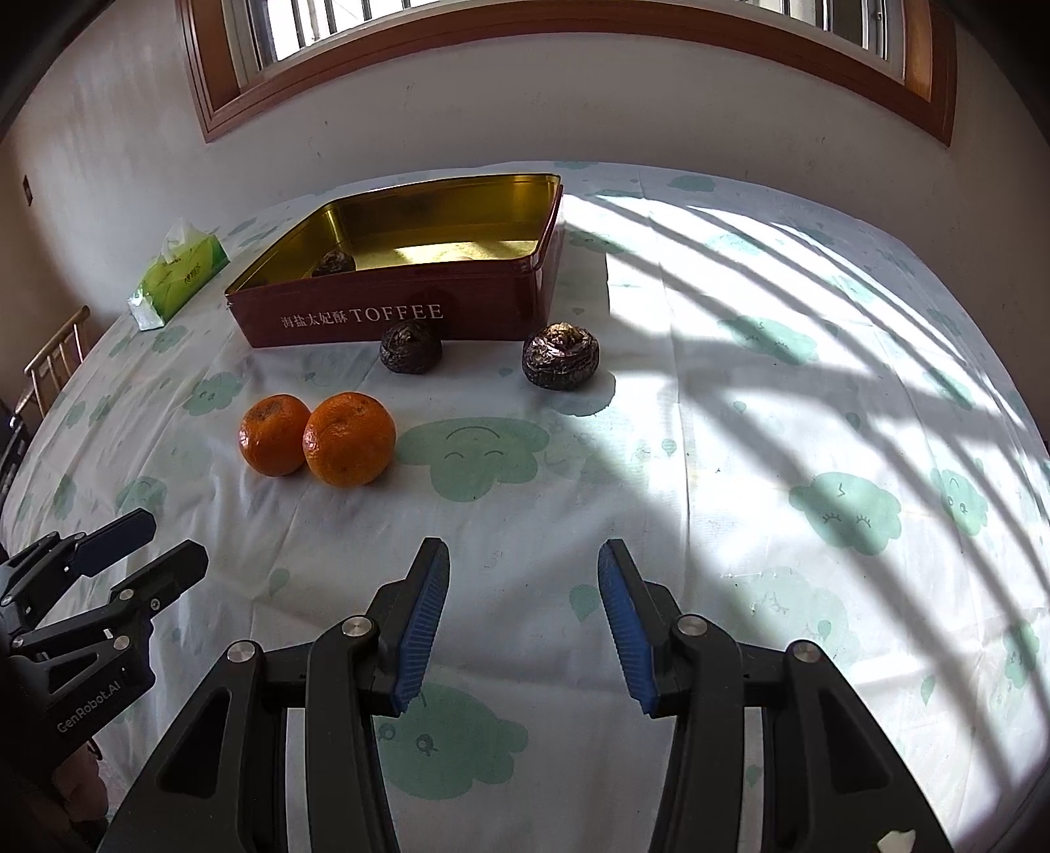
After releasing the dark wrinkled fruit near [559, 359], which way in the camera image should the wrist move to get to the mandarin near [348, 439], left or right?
left

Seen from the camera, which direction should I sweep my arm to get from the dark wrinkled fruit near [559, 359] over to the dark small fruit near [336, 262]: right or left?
left

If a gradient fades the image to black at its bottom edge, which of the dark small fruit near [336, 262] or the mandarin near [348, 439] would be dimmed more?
the mandarin

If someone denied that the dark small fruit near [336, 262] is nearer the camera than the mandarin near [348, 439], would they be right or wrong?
right

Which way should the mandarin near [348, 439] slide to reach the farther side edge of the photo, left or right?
right

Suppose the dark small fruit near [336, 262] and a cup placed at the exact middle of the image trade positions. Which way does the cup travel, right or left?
left

